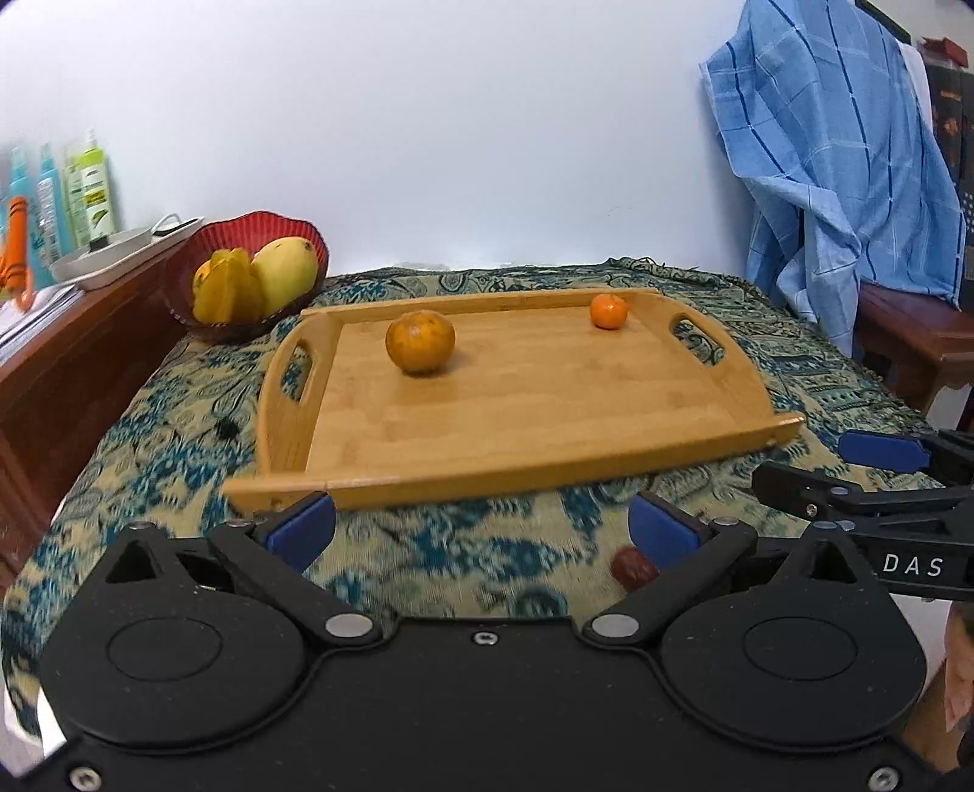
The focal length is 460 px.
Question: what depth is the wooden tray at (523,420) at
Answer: approximately 31.1 cm

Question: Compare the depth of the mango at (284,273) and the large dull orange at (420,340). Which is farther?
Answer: the mango

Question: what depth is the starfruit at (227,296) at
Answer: approximately 41.7 cm

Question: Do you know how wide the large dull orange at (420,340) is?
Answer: approximately 5.3 cm

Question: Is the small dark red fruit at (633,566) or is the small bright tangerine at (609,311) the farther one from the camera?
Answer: the small bright tangerine

